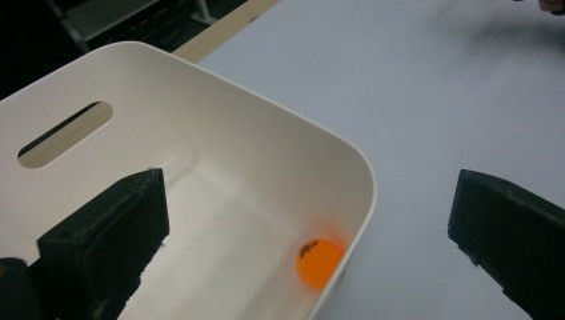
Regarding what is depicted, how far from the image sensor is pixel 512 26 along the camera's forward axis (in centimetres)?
44.5

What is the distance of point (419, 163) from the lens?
1.046ft

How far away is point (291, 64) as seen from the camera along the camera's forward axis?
447mm

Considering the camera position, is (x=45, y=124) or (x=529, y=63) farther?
(x=529, y=63)

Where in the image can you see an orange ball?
(319, 262)

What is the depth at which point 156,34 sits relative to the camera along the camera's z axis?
1.888 meters

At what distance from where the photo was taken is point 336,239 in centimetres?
25.3

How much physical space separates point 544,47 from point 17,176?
0.639 meters

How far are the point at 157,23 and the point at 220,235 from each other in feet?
6.903

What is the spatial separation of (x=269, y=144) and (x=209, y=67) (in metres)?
0.302

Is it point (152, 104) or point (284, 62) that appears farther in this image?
point (284, 62)

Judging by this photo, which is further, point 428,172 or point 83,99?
point 428,172

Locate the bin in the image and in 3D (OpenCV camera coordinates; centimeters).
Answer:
(220,154), at (-6.5, -0.6, 30.2)

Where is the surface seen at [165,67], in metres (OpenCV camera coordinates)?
(-0.098, -0.078, 0.241)

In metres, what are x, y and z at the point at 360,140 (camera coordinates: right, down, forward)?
(0.093, -0.023, 0.346)

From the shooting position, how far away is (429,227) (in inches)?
10.88

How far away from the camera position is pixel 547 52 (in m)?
0.400

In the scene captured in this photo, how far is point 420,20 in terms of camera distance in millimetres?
481

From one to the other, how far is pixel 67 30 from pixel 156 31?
2.114ft
